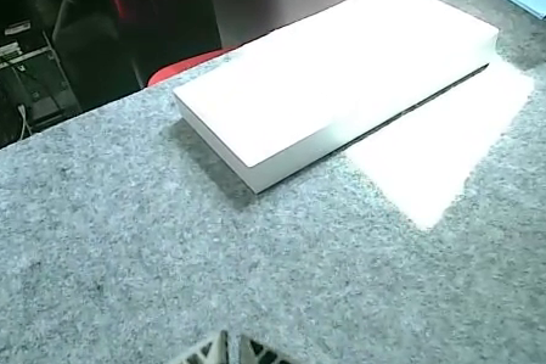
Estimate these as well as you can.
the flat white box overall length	19 cm
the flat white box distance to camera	35 cm
